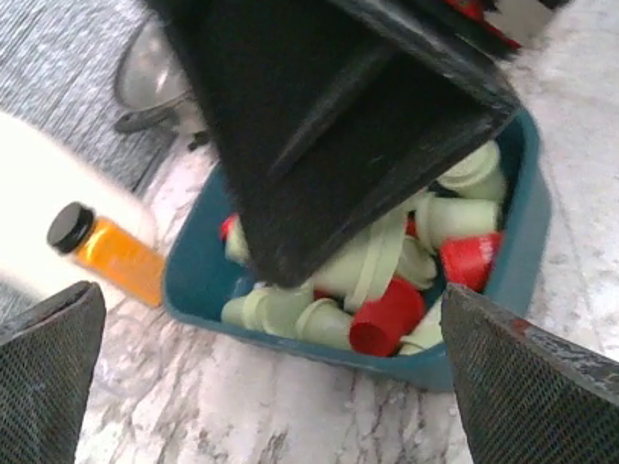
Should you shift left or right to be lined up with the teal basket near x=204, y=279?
left
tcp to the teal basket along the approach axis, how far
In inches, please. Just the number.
7
